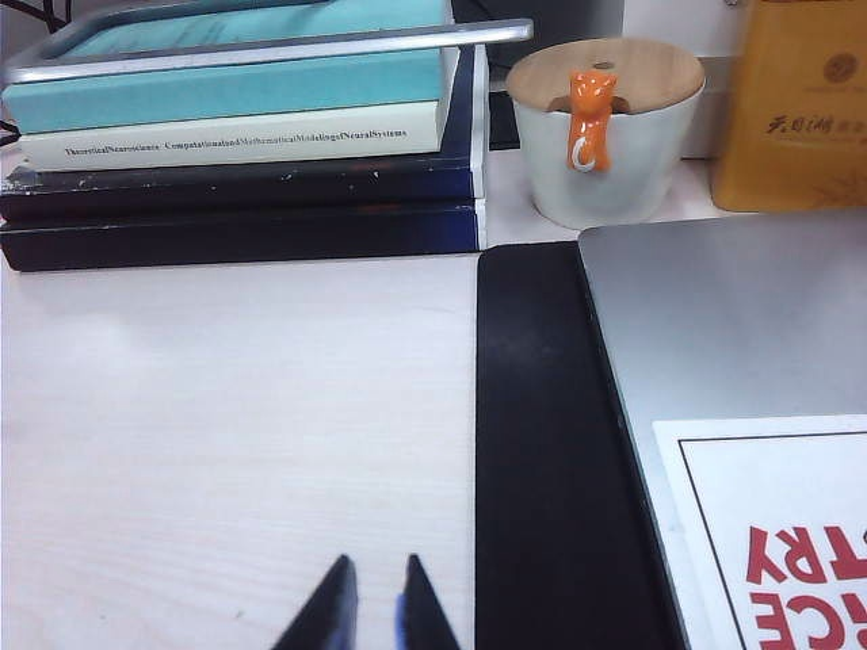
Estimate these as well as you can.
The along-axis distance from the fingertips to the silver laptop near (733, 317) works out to 16.3cm.
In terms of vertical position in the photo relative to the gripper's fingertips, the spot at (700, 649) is further down.
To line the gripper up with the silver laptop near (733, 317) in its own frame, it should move 12.8cm to the right and 5.2cm down.
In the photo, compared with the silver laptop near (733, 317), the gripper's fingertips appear lower.
